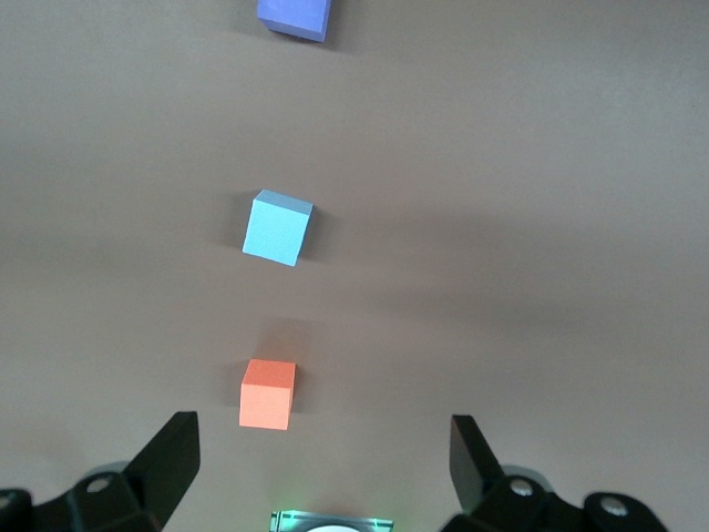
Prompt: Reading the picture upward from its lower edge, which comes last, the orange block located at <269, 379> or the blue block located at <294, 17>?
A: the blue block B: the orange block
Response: A

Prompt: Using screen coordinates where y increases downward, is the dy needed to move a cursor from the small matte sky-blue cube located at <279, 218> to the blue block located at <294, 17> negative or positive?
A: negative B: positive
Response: A

